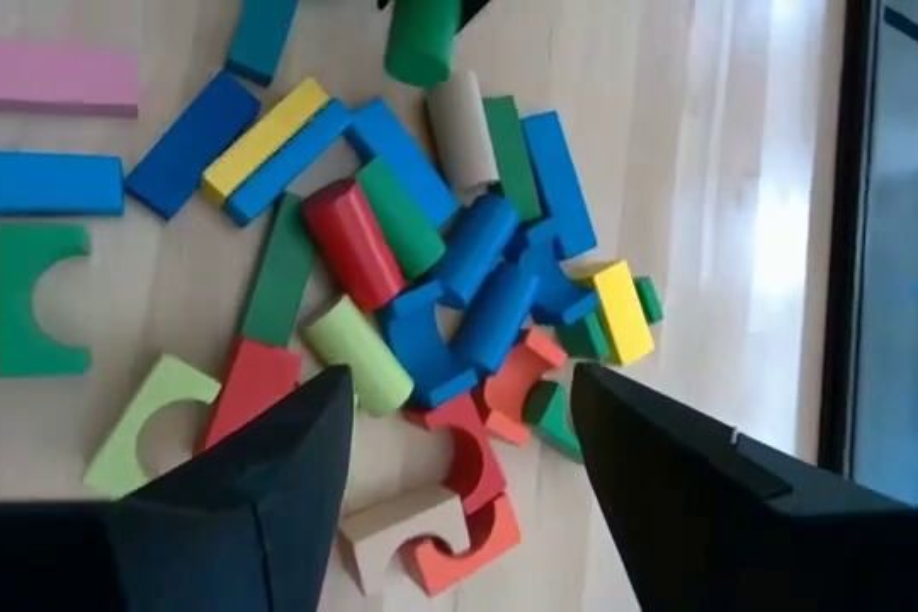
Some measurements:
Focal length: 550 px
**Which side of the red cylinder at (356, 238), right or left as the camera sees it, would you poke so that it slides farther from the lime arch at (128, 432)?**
left

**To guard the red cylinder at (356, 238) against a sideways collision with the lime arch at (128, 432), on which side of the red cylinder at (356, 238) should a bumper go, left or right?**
left

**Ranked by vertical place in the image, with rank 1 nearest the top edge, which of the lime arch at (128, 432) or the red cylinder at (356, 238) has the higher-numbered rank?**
the lime arch

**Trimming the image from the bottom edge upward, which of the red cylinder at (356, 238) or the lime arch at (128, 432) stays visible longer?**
the red cylinder

